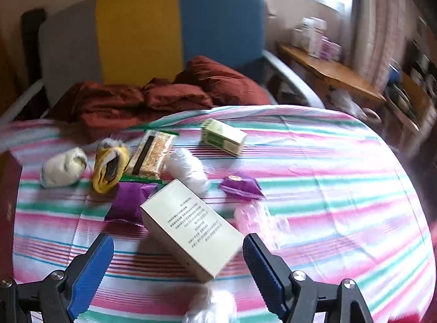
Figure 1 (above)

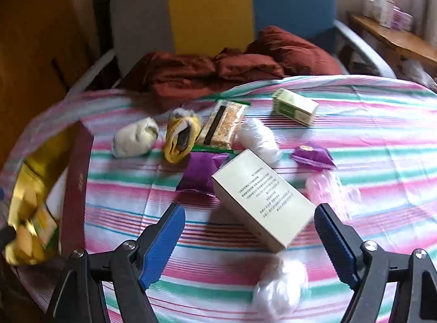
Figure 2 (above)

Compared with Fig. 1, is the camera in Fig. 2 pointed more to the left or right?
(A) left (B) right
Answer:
A
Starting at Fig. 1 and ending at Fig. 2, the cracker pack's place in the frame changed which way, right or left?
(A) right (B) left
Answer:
A
